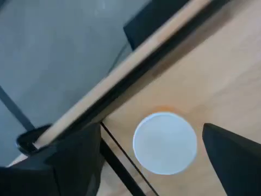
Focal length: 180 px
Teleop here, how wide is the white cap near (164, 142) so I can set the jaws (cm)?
4.7cm
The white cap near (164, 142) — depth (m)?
0.125m
